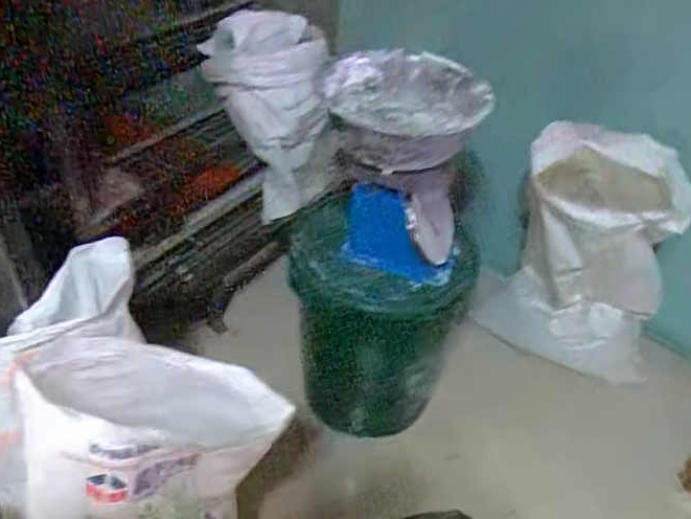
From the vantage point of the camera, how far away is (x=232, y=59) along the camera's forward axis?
5.655 ft

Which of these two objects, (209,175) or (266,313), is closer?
(266,313)

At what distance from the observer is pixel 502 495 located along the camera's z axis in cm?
184.5

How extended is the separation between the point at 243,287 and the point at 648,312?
1.29 metres

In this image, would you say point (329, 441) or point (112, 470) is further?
point (329, 441)

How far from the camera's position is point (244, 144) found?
2021 mm

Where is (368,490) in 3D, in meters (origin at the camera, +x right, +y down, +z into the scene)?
(0.075, 0.749, 1.916)

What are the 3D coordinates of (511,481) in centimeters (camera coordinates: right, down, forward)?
(52.6, 70.3, 185.7)

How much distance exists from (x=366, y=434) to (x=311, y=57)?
117.1 centimetres

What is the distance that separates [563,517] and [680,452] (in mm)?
389

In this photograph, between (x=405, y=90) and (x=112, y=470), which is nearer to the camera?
(x=112, y=470)

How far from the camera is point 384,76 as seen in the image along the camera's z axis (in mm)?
1355

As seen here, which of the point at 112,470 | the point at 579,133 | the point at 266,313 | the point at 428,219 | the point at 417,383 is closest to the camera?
the point at 112,470

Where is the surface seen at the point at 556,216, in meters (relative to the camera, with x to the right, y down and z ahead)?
(0.555, -0.114, 1.540)

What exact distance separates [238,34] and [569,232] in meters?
1.09

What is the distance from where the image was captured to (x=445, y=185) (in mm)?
1293

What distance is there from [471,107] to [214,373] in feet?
2.62

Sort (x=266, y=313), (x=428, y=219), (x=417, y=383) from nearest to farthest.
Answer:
(x=428, y=219) < (x=417, y=383) < (x=266, y=313)

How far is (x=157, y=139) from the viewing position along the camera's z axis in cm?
216.0

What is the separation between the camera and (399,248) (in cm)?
147.6

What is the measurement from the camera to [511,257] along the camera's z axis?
199.0 centimetres

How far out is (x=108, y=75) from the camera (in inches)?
75.15

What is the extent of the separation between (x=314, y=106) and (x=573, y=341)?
108.0 centimetres
